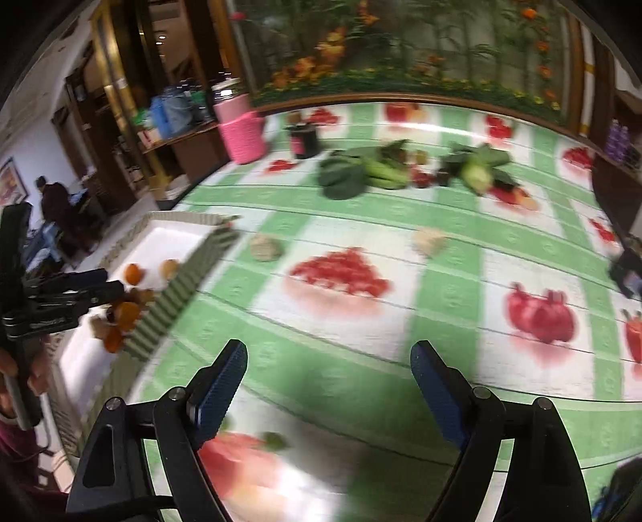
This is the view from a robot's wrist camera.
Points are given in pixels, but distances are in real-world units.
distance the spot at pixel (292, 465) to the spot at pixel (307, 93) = 1403mm
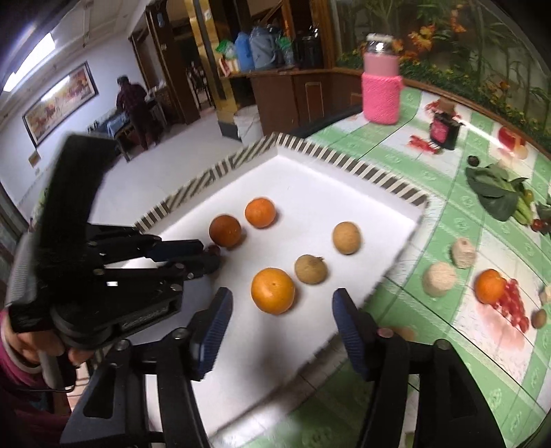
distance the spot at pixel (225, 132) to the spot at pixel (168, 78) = 1763mm
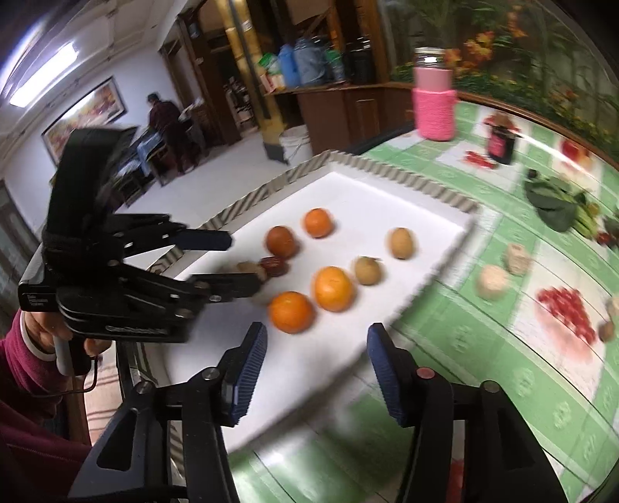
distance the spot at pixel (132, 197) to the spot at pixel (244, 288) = 4268mm
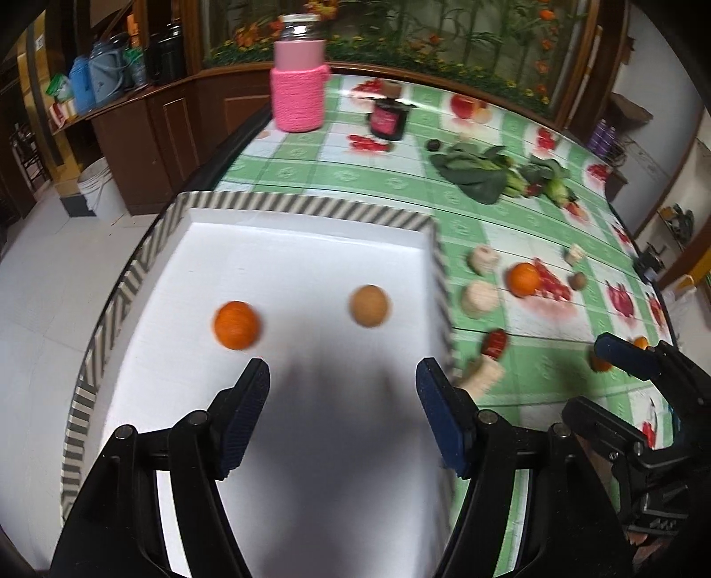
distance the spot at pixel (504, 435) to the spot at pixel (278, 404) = 127mm
